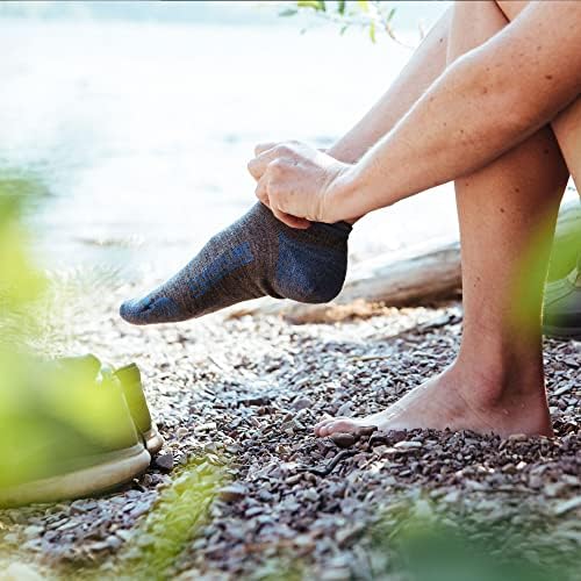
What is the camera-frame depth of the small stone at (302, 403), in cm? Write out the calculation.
Edges: (291, 406), (311, 402)
Physical size across the line of sight ≈ 2.3 cm
Size in the image = √((311 − 291)² + (406 − 402)²) = 20 px
Focal length ≈ 1500 px
Depth = focal length × physical size ÷ size in the image = 1500 × 2.3 ÷ 20 = 172.5 cm
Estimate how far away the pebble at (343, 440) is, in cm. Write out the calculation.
Edges: (331, 439), (356, 439)
Physical size across the line of sight ≈ 2.3 cm
Size in the image = 356 − 331 = 25 px
Depth = focal length × physical size ÷ size in the image = 1500 × 2.3 ÷ 25 = 138.0 cm
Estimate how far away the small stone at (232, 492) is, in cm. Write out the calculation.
Edges: (218, 498), (246, 488)
Physical size across the line of sight ≈ 2.3 cm
Size in the image = √((246 − 218)² + (498 − 488)²) = 30 px
Depth = focal length × physical size ÷ size in the image = 1500 × 2.3 ÷ 30 = 115.0 cm
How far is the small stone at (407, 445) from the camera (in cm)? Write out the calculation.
Edges: (393, 445), (422, 445)
Physical size across the line of sight ≈ 2.4 cm
Size in the image = 422 − 393 = 29 px
Depth = focal length × physical size ÷ size in the image = 1500 × 2.4 ÷ 29 = 124.1 cm
